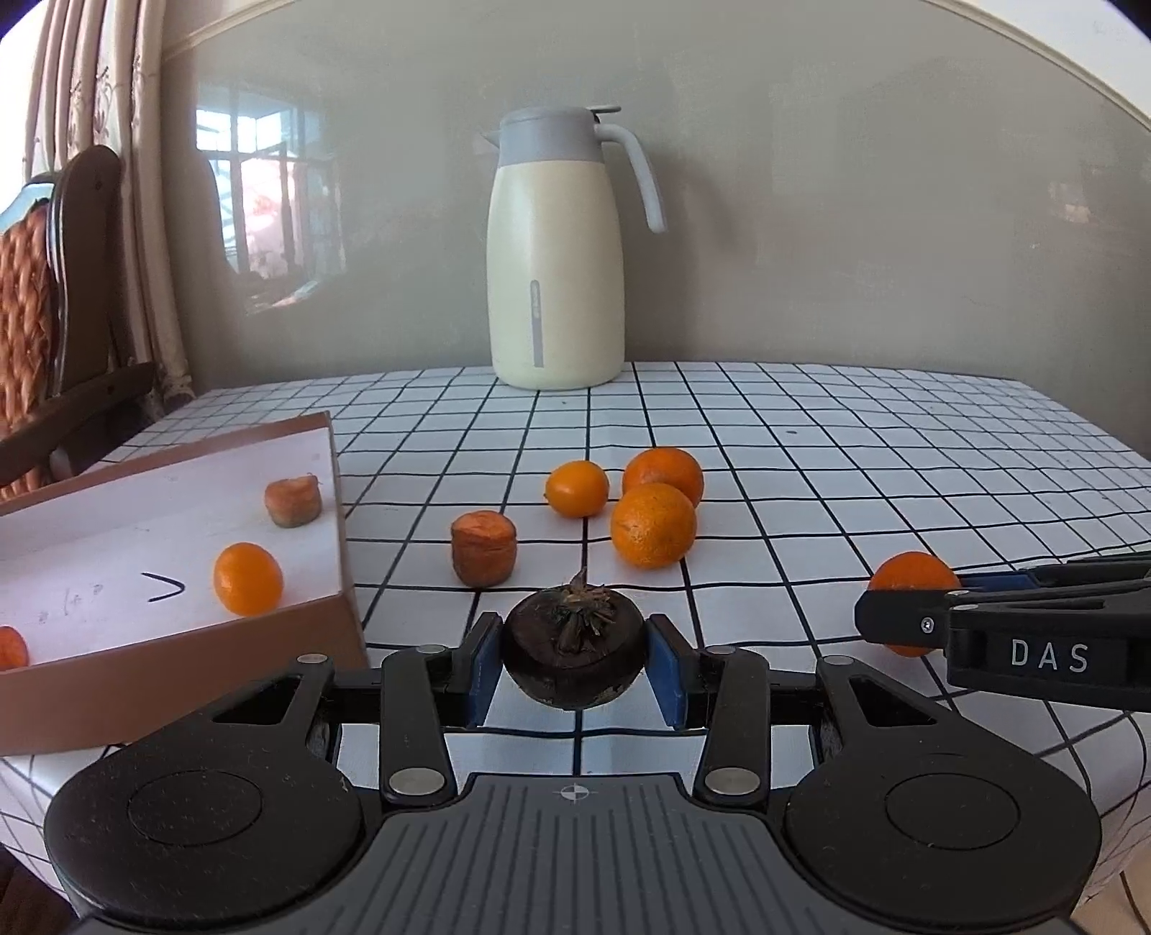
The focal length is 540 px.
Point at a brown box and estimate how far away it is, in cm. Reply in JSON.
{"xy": [134, 651], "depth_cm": 13.1}
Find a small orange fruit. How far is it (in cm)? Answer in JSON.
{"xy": [653, 517], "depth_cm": 23.0}
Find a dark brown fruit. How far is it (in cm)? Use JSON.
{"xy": [573, 644], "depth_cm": 13.0}
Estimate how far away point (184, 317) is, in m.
0.588
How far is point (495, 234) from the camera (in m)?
0.444
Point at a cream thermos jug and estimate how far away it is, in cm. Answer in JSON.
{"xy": [553, 222], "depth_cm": 42.3}
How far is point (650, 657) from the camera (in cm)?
13.2
